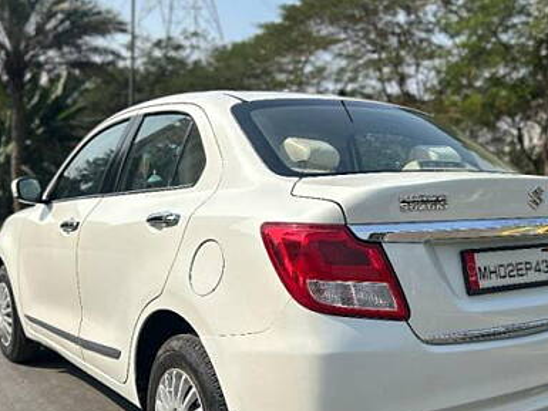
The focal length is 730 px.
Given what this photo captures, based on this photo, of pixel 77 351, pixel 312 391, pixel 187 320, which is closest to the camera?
pixel 312 391

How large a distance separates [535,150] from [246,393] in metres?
19.0

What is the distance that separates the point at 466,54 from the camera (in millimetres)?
17905

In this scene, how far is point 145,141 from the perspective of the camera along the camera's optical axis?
369 cm

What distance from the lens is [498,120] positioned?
19.2 m

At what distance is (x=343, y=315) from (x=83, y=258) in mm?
1884

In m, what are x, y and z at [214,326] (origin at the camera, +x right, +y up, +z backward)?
(-0.21, -0.43, -2.60)

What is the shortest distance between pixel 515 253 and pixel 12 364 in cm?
393

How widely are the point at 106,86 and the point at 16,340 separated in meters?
30.9

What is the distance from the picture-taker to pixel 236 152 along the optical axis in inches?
116

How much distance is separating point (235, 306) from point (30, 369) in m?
3.14

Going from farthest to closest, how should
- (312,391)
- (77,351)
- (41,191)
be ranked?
(41,191) > (77,351) > (312,391)

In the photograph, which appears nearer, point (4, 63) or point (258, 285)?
point (258, 285)

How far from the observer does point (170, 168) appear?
3.37 metres

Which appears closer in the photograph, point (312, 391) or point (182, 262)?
point (312, 391)

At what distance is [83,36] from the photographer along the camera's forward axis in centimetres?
2385

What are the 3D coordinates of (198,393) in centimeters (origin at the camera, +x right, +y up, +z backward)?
(-28, -70, -270)

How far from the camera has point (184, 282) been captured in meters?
2.79

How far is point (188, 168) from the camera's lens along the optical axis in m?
3.20

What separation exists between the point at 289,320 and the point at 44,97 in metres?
27.8

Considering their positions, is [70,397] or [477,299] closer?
[477,299]

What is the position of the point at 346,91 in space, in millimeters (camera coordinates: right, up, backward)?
(2423, 3766, -24438)

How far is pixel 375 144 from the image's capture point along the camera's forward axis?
10.8ft
